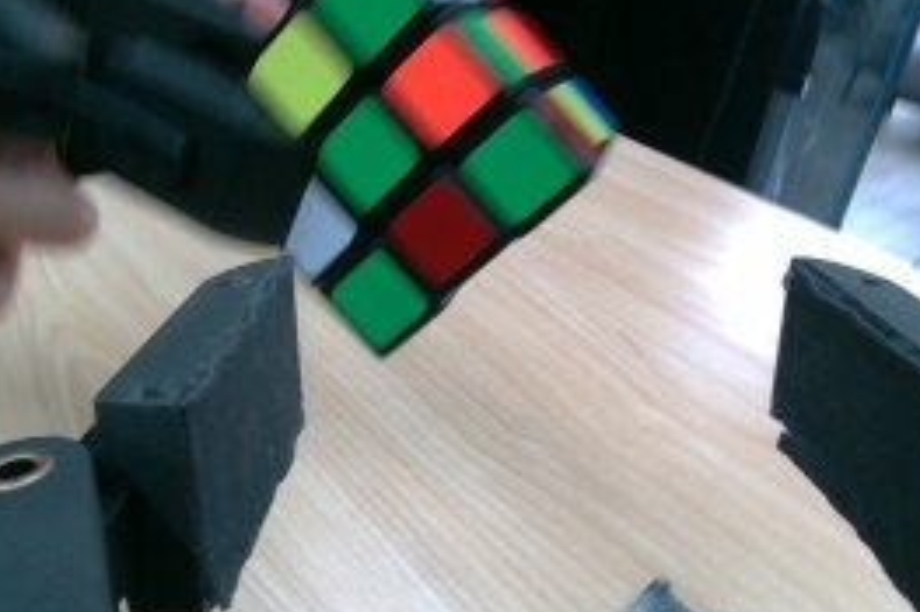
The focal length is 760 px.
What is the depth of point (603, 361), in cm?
36.0
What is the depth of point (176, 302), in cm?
35.8
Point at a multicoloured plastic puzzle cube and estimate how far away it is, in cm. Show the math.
Pixel: (432, 96)
Edge pixels: (295, 12), (504, 242)
Apparent span = √((504 - 295)² + (242 - 12)²) = 311 px
Physical span ≈ 5.4 cm
Depth = focal length × physical span / apparent span = 760 × 5.4 / 311 = 13.2 cm
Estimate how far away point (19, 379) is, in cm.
29.9
